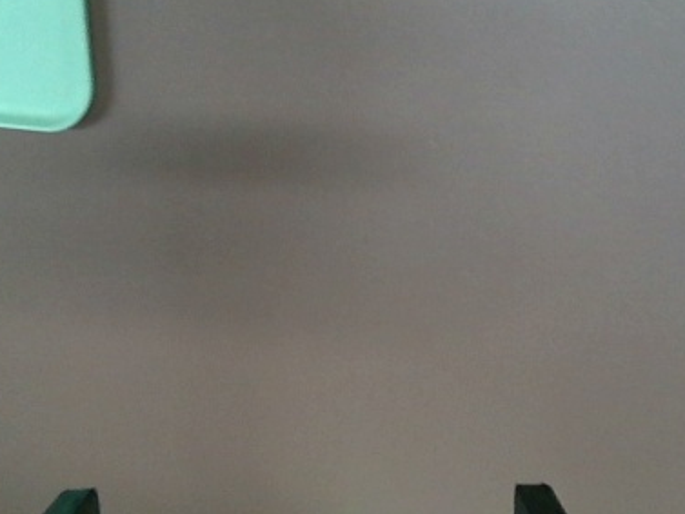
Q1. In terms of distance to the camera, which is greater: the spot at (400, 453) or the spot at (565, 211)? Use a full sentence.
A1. From the camera's viewpoint, the farther of the spot at (400, 453) and the spot at (565, 211) is the spot at (400, 453).

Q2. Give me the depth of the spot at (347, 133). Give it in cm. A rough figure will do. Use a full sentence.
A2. The camera sees the spot at (347, 133) at a depth of 45 centimeters.

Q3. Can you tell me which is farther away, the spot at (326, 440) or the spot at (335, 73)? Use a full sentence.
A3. Measured from the camera, the farther of the spot at (326, 440) and the spot at (335, 73) is the spot at (326, 440).

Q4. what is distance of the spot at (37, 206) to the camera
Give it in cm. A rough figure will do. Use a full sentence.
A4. In camera coordinates, the spot at (37, 206) has a depth of 51 centimeters.

